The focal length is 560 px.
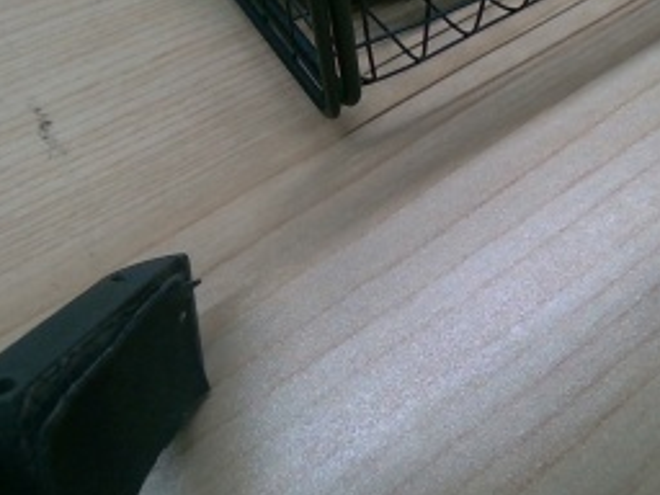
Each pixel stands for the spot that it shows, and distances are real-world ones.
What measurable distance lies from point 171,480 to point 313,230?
0.051 metres

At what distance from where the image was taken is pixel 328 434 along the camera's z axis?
9.6cm

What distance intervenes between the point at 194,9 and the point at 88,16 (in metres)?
0.027

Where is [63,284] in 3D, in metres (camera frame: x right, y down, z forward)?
(-0.051, 0.007, 0.117)

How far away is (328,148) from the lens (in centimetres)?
12.2

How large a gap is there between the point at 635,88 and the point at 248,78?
8.9 centimetres

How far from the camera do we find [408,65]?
0.413ft

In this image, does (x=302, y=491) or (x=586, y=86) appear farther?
(x=586, y=86)

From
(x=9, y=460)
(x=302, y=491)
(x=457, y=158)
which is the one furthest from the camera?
(x=457, y=158)

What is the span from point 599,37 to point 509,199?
51 mm

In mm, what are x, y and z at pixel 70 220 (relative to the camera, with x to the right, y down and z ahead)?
(-52, -6, 123)

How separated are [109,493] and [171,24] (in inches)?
4.48

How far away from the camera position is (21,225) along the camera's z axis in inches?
4.88

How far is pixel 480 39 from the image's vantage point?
0.425 ft

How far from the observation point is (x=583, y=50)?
0.408ft

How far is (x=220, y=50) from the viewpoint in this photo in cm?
13.9

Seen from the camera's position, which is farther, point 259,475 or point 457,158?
point 457,158

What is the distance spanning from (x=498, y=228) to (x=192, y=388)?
6.3cm

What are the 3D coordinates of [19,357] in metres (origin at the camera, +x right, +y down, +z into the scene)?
(-0.032, 0.011, 0.063)

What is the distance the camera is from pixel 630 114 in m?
0.115

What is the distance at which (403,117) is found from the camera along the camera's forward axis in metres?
0.123

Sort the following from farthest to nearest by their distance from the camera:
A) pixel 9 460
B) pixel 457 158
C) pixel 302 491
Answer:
pixel 457 158, pixel 302 491, pixel 9 460
